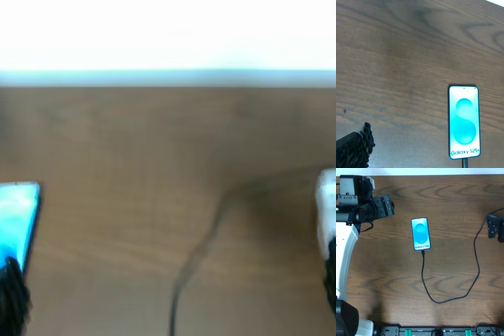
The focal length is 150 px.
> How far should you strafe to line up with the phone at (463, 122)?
0.049m to the right.
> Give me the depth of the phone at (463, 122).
0.335m.
